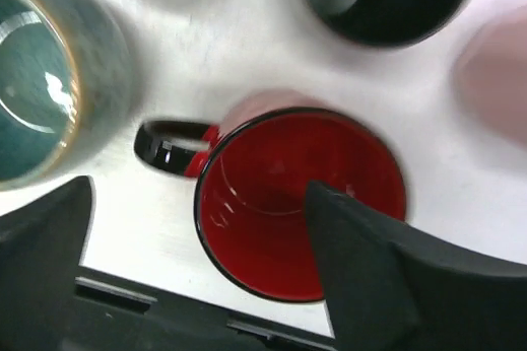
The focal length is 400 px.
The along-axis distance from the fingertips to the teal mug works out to 0.093 m.
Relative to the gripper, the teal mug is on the left.
